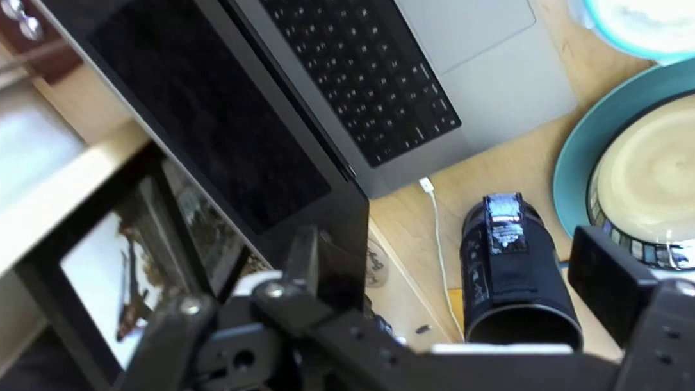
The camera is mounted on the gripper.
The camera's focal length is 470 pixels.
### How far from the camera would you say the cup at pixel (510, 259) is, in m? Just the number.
0.426

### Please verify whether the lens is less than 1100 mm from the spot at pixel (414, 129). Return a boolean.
true

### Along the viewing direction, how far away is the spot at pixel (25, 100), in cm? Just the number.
53.6

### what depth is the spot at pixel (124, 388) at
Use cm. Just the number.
8.4

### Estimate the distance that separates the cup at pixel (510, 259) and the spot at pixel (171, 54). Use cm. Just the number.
32.8

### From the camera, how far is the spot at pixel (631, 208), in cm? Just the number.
50.8

